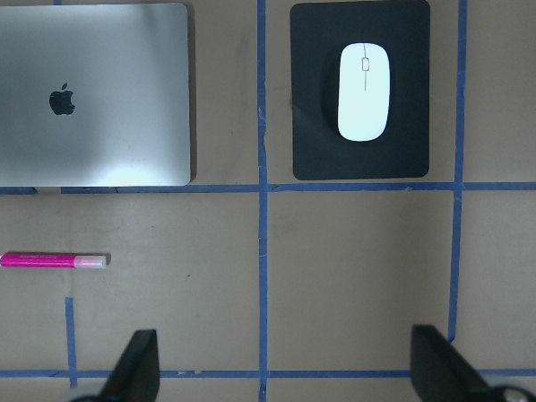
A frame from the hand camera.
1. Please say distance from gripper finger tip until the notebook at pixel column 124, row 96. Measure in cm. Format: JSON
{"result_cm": 41.2}
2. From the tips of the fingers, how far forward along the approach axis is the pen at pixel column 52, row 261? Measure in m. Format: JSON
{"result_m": 0.348}
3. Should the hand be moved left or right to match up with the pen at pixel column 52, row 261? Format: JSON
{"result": "left"}
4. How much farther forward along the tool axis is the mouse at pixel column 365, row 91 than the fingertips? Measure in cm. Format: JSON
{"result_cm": 33.7}
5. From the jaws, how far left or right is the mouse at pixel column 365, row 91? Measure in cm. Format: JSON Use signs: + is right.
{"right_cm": 11.8}
